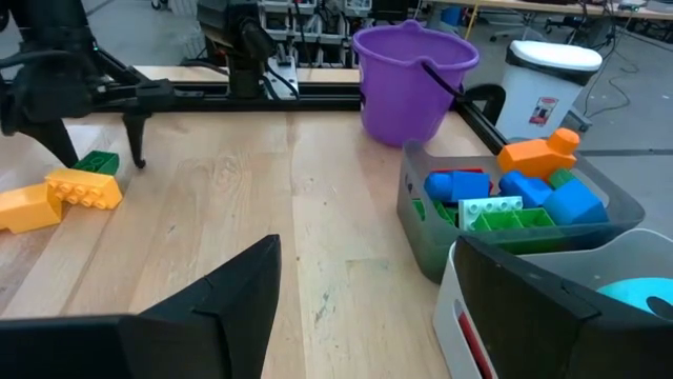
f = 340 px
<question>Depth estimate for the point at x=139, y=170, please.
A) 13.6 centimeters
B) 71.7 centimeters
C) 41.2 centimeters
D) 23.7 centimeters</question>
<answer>C</answer>
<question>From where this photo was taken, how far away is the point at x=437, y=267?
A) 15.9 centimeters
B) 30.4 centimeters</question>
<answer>B</answer>
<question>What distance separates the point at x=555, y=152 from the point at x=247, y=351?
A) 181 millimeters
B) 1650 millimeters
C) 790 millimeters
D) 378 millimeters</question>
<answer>D</answer>
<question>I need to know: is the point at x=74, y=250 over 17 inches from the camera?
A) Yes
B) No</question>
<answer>B</answer>
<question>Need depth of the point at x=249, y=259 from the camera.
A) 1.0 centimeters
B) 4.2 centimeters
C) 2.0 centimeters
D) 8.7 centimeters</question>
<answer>D</answer>
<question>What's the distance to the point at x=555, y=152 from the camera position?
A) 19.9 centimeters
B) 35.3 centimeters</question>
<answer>B</answer>
